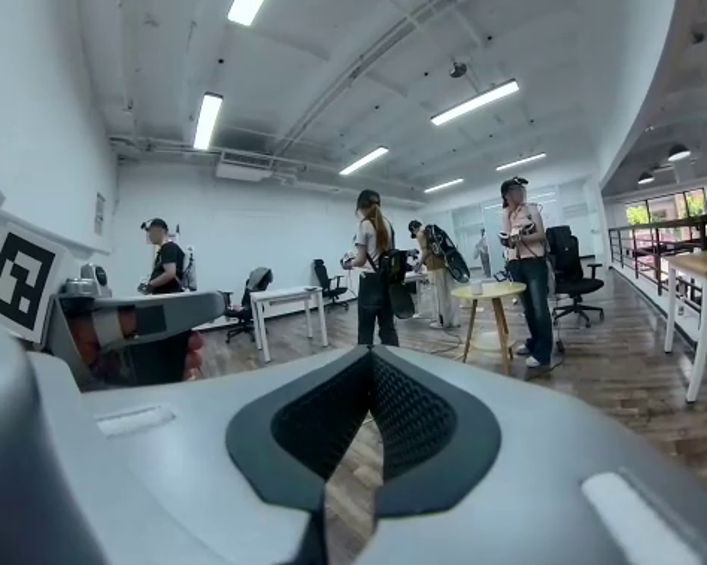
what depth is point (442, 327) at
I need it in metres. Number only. 2.942
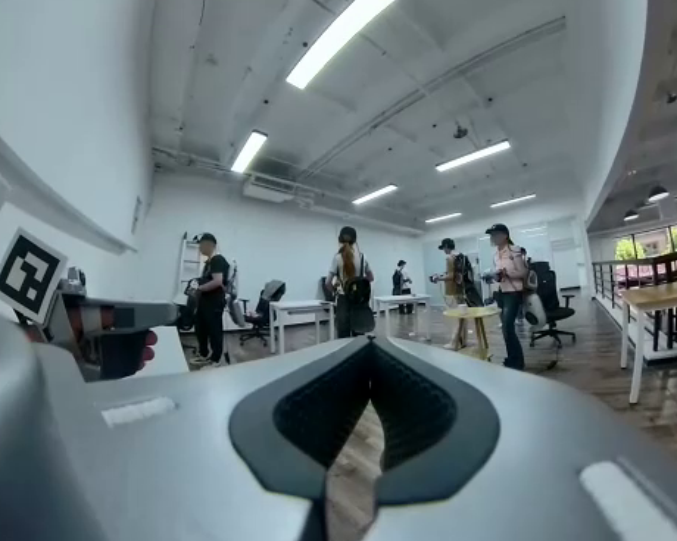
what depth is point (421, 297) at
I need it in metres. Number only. 3.561
